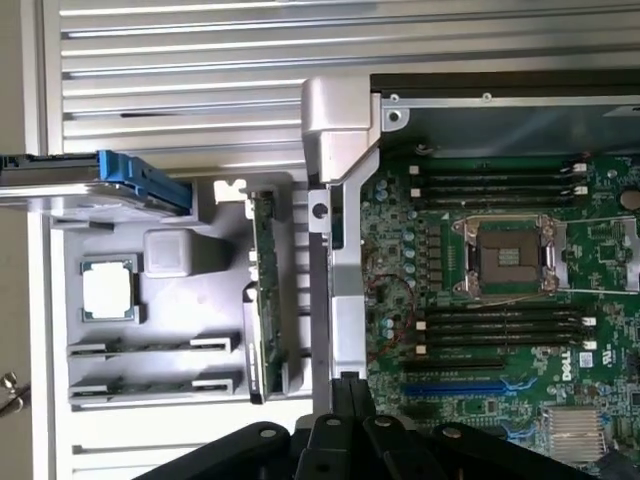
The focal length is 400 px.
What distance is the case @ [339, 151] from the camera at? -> approx. 21.3 cm
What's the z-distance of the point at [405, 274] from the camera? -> approx. 35.9 cm
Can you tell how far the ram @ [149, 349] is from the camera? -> approx. 35.6 cm
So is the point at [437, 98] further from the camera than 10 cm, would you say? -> yes
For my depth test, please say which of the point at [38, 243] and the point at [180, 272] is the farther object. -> the point at [38, 243]
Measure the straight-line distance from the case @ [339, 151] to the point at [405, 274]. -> approx. 17.8 cm
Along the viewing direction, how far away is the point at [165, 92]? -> approx. 38.2 cm
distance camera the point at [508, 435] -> approx. 34.9 cm
